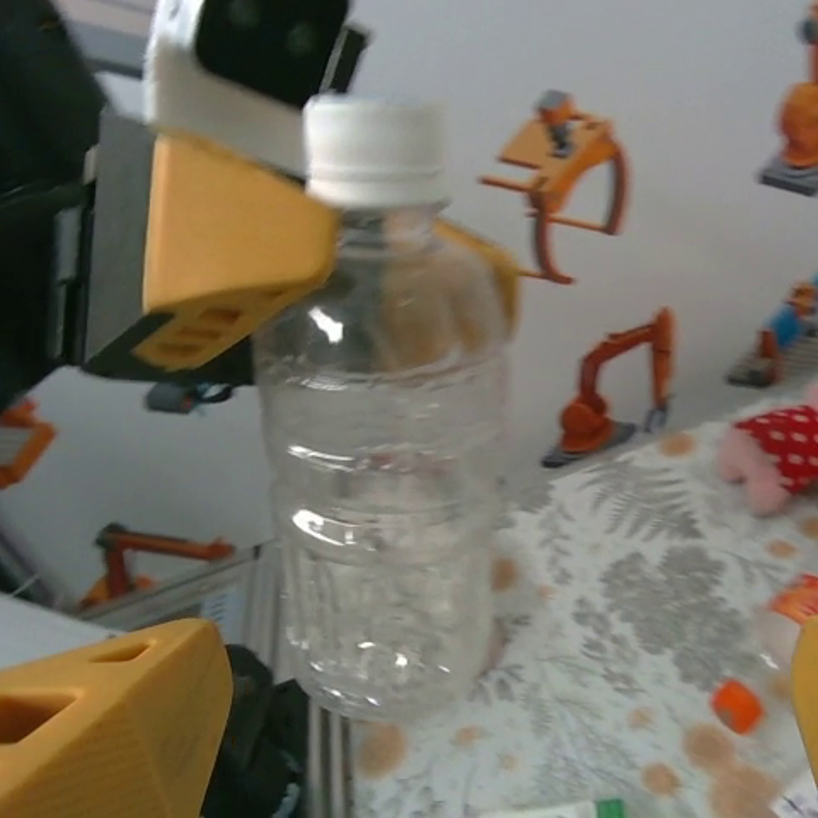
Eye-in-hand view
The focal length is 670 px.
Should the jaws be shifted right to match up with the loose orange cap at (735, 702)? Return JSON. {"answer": true}
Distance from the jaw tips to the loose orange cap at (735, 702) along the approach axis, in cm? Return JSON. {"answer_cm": 23.1}
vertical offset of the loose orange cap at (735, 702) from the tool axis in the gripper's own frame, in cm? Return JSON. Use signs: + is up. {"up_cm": -28.7}
